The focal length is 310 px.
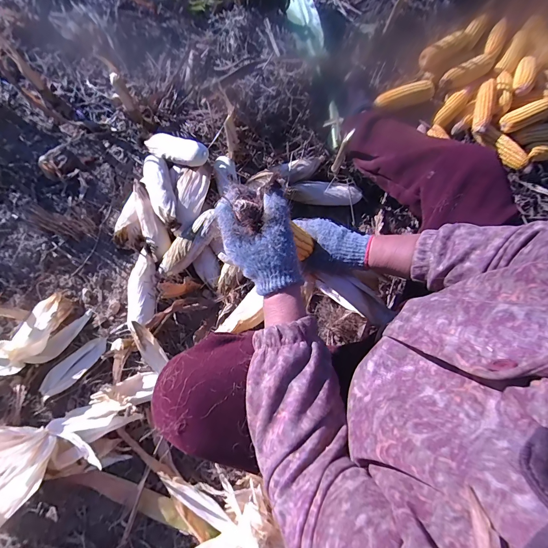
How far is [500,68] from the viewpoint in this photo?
1012mm

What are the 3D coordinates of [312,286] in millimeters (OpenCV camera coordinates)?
(65, 21, 524)

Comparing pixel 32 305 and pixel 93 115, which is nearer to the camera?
pixel 32 305

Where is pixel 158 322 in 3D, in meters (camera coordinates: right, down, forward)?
(-0.269, 0.114, 0.731)

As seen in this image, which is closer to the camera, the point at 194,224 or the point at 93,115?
the point at 194,224

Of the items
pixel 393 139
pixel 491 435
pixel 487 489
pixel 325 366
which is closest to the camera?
pixel 487 489

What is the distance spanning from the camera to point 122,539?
2.280 ft

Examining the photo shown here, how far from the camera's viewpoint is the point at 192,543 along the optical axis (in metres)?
0.69

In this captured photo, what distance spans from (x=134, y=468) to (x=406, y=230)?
0.96 m

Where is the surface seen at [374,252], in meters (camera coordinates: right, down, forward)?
(0.151, -0.032, 0.468)

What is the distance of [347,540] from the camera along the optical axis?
22.0 cm

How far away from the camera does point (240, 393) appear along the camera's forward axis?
1.229ft

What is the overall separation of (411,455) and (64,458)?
812 mm

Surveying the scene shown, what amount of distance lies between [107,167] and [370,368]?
922mm

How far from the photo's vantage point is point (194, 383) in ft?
1.22

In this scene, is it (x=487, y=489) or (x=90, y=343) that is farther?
(x=90, y=343)

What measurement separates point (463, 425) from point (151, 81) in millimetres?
1174

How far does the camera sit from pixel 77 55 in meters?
1.00

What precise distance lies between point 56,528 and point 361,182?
1148 mm

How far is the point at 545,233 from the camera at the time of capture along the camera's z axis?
0.34 meters

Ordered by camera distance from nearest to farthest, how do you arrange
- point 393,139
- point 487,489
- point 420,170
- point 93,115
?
1. point 487,489
2. point 420,170
3. point 393,139
4. point 93,115

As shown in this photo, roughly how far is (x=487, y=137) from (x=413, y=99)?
24.3cm

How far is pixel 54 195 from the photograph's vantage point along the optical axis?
2.899 ft
